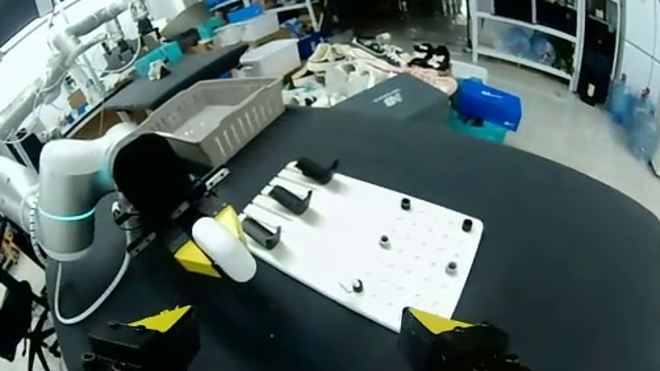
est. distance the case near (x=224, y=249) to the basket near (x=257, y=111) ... 41.3 centimeters.
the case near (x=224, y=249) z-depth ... 18.3 centimeters.
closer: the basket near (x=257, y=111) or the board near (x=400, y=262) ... The board.
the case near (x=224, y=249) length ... 5.8 centimeters.
